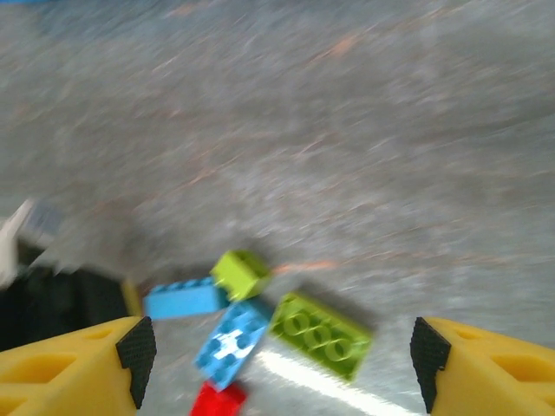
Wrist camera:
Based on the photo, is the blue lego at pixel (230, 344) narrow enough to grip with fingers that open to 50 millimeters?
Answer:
Yes.
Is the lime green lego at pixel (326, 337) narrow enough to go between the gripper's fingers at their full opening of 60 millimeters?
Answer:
Yes.
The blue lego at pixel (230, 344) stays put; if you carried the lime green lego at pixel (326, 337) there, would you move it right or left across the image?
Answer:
Left.
